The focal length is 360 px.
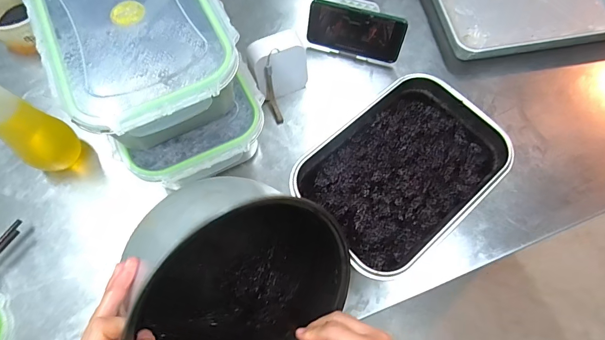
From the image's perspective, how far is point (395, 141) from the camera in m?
0.524

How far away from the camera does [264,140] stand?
59.9 cm

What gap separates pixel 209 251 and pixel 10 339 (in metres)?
0.301

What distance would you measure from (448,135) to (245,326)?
0.392 metres

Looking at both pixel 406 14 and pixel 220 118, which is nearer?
pixel 220 118

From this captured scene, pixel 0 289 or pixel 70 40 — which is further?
pixel 0 289

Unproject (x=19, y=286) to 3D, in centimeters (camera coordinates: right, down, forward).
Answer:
(-39.5, 16.3, 50.5)

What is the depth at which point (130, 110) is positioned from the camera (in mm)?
385

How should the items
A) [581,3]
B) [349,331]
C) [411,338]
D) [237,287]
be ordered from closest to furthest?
[349,331], [237,287], [581,3], [411,338]

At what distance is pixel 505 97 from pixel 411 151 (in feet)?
0.811

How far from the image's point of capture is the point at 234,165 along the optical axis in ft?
1.860

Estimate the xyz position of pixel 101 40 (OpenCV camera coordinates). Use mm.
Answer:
(-232, -150, 415)

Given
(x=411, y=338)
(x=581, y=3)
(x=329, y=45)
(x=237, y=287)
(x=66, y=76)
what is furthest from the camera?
(x=411, y=338)

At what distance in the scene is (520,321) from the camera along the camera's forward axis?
1.341m

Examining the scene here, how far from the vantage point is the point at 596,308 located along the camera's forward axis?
1357 millimetres

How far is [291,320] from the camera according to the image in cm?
45.5

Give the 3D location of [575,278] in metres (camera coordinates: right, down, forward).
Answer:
(1.046, 0.416, 1.381)

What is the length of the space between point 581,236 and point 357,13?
1370 millimetres

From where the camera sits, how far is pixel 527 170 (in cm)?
57.7

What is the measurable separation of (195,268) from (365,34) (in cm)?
45.8

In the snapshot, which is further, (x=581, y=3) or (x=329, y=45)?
(x=581, y=3)

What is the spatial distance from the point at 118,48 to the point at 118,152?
5.34 inches

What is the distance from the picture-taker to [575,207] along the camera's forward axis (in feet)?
1.796
